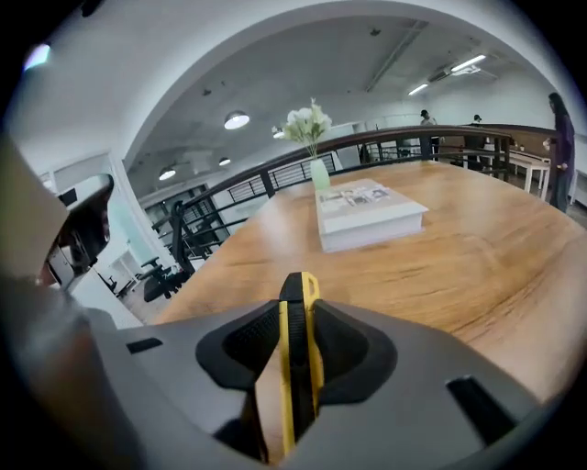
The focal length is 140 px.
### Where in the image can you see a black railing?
(276, 173)

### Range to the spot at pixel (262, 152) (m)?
6.08 meters.

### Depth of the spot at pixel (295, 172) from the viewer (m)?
6.69 meters.

